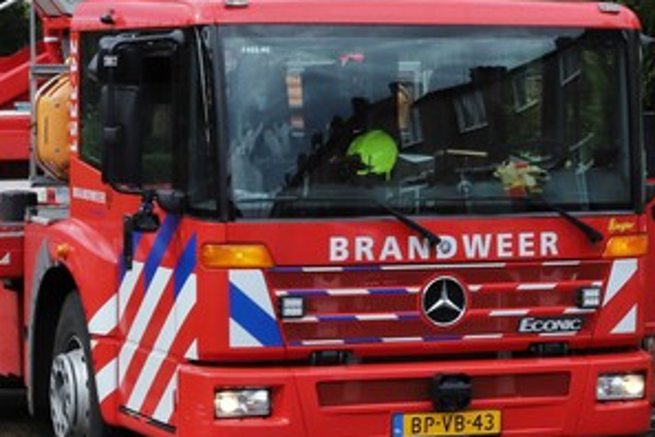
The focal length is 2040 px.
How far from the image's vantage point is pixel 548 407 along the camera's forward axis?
957cm

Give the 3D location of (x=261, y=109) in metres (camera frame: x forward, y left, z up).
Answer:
(9.23, 0.30, 0.49)

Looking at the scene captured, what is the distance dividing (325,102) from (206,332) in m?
1.17

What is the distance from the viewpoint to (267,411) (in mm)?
9140

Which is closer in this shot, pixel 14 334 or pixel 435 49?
pixel 435 49

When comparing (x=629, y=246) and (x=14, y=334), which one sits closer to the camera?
(x=629, y=246)

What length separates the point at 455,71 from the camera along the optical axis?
9541 mm

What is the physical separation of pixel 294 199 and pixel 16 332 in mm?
3212

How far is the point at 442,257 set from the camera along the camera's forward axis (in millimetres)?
9303

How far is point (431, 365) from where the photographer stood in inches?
370

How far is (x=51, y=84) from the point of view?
11694 mm

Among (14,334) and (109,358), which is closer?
(109,358)

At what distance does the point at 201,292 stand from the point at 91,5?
7.13 ft

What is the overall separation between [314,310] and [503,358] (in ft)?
3.23

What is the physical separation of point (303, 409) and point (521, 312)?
45.5 inches

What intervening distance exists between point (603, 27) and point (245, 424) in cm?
260

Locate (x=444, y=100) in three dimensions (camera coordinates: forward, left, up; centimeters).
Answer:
(947, -54, 55)

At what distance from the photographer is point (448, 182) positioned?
9424 mm

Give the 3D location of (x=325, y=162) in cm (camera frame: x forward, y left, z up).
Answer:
(925, 1, 25)

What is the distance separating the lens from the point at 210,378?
9.09 metres

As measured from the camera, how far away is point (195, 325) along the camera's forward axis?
363 inches
